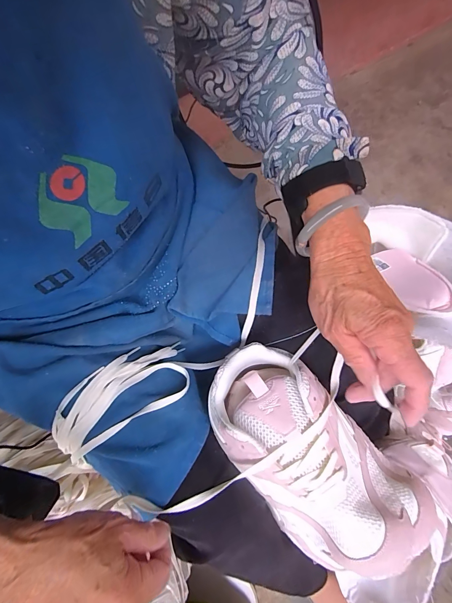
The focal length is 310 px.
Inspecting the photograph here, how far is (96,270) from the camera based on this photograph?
291 mm

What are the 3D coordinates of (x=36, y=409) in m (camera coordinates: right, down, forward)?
(-0.197, 0.112, 0.325)

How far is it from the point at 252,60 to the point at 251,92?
0.028 metres

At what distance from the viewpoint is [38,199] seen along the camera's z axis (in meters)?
0.223

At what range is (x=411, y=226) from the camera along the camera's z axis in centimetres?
39.7

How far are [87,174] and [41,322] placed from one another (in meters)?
0.180

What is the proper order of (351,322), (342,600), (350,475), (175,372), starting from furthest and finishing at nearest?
(342,600) → (175,372) → (350,475) → (351,322)

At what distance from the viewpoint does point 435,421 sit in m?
0.503

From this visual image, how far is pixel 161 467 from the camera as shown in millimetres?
301

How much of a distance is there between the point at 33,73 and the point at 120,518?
0.993 ft

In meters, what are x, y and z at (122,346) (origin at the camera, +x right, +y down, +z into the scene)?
(-0.117, 0.051, 0.354)

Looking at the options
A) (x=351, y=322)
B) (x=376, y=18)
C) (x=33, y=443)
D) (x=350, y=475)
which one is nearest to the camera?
(x=351, y=322)

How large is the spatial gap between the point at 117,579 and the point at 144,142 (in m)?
0.322

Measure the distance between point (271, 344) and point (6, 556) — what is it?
281 millimetres

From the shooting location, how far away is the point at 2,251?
219 mm

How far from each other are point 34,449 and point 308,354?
0.373 m

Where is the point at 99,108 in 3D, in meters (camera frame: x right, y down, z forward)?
(-0.086, -0.131, 0.212)

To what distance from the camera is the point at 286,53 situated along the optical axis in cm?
25.0

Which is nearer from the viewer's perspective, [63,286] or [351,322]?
[351,322]

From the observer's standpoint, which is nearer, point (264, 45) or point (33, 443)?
point (264, 45)

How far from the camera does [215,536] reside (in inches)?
12.09

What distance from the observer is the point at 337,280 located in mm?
237

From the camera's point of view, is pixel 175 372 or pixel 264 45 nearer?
pixel 264 45
